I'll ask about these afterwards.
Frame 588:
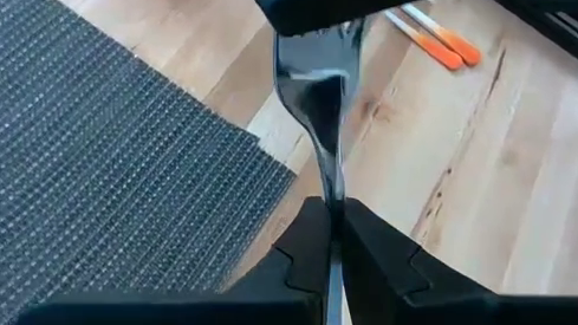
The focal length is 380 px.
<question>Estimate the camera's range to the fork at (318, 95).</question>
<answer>roughly 9.9 centimeters</answer>
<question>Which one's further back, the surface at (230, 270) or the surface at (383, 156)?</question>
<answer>the surface at (383, 156)</answer>
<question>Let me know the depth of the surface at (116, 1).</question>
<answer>roughly 33.8 centimeters</answer>
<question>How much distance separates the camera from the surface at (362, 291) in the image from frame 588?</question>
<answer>roughly 7.8 centimeters</answer>
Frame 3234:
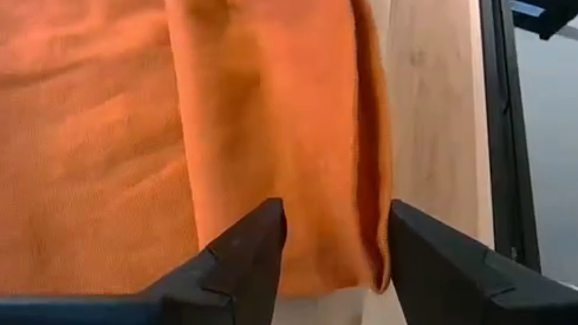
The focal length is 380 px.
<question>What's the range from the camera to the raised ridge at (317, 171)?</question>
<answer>roughly 13.7 centimeters</answer>
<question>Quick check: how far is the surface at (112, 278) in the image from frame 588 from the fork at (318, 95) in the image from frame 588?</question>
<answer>roughly 24.4 centimeters</answer>
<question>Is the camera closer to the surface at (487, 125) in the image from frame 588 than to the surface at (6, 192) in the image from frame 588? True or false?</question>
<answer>false</answer>
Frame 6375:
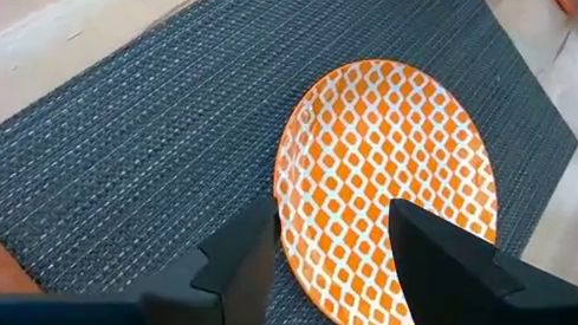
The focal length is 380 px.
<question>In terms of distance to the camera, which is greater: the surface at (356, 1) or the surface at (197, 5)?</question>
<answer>the surface at (356, 1)</answer>
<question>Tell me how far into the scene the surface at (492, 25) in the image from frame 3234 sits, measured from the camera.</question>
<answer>roughly 21.8 centimeters</answer>
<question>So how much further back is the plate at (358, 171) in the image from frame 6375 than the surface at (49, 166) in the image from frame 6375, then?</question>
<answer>roughly 7.9 centimeters</answer>
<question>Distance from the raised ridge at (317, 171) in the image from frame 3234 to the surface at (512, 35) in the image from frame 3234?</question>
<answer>roughly 16.5 centimeters</answer>
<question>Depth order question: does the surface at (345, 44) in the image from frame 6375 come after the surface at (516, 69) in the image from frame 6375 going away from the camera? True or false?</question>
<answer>false</answer>
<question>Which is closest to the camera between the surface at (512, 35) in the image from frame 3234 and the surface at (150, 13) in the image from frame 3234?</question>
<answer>the surface at (150, 13) in the image from frame 3234</answer>
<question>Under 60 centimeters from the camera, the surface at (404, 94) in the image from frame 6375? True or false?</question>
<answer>true</answer>
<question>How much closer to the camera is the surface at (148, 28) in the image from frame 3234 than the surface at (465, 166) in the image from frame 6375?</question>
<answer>15.6 centimeters</answer>
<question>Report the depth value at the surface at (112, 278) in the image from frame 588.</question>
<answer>roughly 27.7 centimeters</answer>
